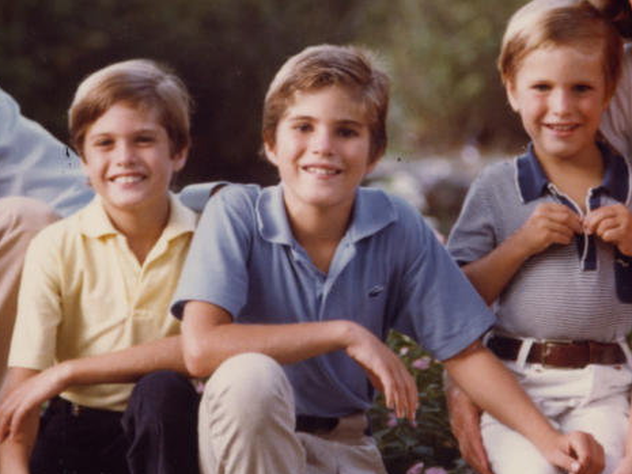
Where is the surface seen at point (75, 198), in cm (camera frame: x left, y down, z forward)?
(59, -9, 376)

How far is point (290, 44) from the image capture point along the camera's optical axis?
8.67 metres

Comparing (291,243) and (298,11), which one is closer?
(291,243)

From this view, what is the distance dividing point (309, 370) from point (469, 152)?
22.3ft

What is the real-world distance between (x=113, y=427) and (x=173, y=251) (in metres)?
0.40

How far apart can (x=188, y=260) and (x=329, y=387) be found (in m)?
0.41

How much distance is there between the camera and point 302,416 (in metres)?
3.27

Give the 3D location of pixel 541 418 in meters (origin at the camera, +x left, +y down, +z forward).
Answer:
(-0.45, 0.37, 3.13)

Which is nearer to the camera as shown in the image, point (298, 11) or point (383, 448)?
point (383, 448)

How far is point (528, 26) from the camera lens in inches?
131

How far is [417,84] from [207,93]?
2510 mm

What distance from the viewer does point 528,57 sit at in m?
3.30

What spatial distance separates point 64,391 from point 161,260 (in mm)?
354

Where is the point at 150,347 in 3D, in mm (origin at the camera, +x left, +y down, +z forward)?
(342, 227, 3175)

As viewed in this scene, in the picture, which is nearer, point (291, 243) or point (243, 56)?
point (291, 243)

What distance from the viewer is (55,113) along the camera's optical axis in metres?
7.56

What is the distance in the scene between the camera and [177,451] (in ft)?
10.2

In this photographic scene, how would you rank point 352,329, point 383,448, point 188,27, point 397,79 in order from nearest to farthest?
1. point 352,329
2. point 383,448
3. point 188,27
4. point 397,79

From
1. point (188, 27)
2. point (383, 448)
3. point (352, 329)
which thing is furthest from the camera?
point (188, 27)

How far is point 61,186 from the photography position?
3798 millimetres

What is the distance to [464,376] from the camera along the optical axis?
10.6ft

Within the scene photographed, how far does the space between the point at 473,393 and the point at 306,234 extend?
48cm

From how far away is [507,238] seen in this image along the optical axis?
3348 mm
